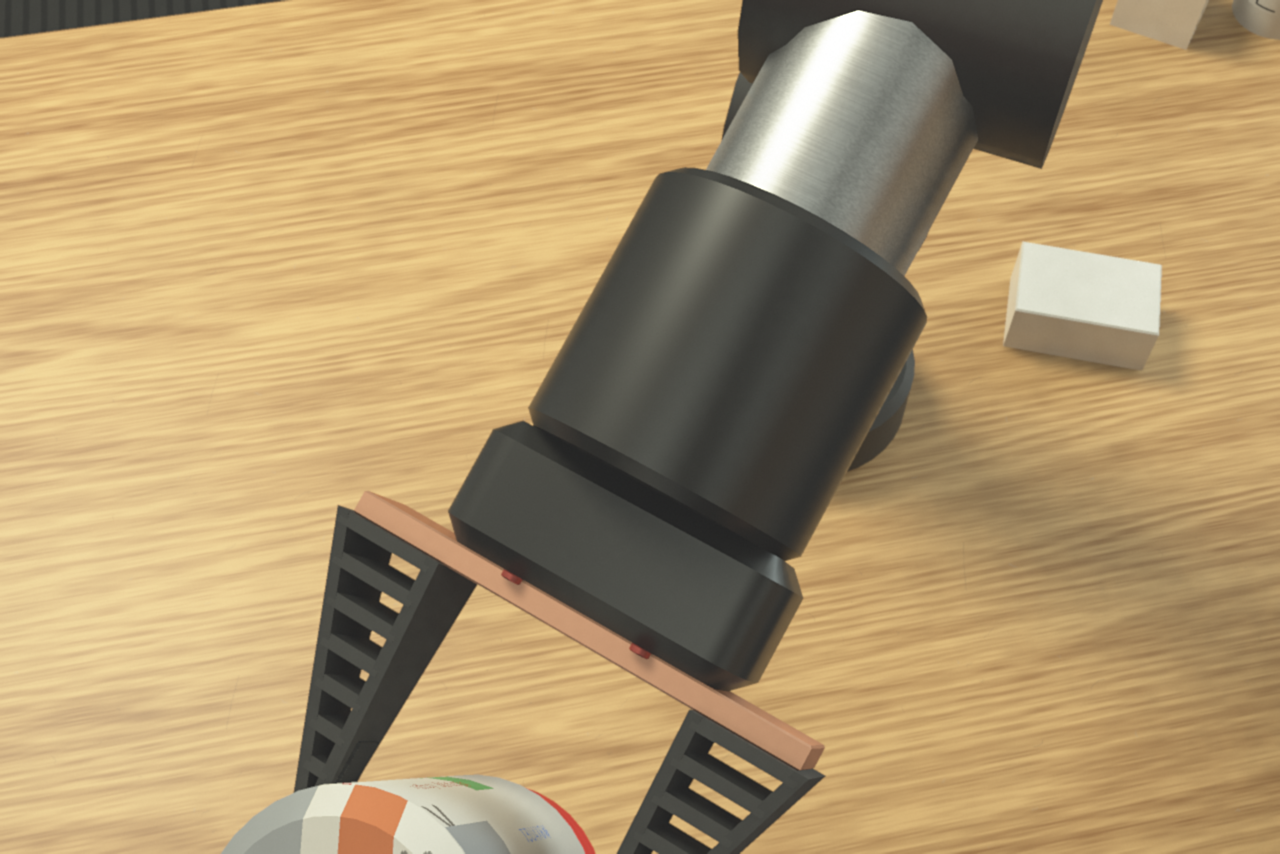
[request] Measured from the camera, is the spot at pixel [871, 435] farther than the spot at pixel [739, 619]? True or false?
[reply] True
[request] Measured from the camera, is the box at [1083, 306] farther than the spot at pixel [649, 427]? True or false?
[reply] True
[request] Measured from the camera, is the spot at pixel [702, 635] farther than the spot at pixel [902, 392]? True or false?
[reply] False
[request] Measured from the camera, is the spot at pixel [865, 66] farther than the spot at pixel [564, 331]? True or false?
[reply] False
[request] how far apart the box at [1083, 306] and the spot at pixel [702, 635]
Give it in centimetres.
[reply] 41cm
